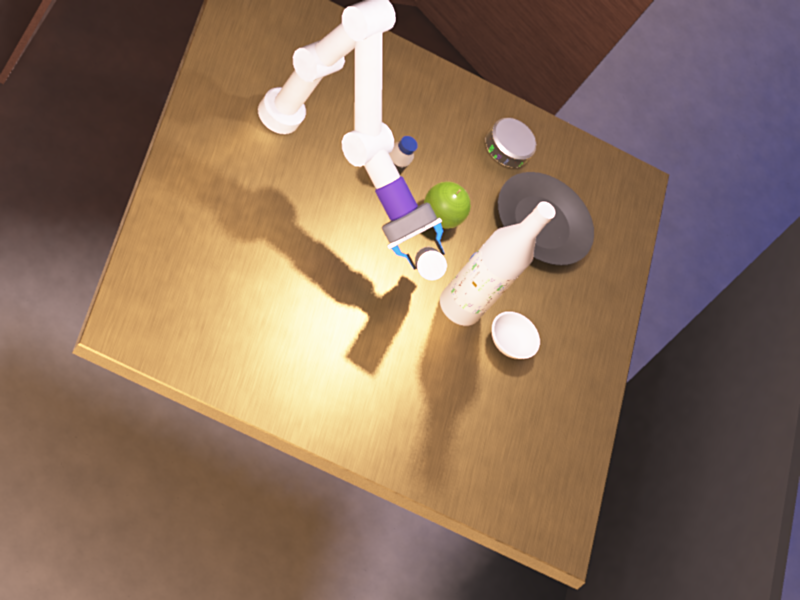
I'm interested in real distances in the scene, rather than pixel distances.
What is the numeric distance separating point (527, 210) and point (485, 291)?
0.32 meters

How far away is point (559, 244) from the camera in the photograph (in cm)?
464.7

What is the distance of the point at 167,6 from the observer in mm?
5440

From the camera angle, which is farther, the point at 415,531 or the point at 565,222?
the point at 415,531

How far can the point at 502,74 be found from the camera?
5684mm

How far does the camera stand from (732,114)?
6.01m

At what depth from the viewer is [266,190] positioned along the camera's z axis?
4.43 metres

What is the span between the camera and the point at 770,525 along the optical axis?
172.23 inches

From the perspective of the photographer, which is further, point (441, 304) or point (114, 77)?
point (114, 77)

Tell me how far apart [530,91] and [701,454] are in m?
1.14

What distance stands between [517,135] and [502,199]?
0.13 metres

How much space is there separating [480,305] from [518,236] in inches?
6.69

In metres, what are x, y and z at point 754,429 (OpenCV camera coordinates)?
(0.604, 0.221, 4.625)

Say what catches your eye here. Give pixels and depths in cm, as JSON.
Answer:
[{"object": "plate", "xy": [562, 230], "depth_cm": 466.7}, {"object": "bowl", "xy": [515, 335], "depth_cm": 449.9}]

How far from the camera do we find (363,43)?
426.7 cm

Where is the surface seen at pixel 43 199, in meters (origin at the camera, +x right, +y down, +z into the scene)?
(-0.664, -0.187, 5.061)

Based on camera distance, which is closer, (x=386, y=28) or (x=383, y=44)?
(x=386, y=28)

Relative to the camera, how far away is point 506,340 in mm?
4484
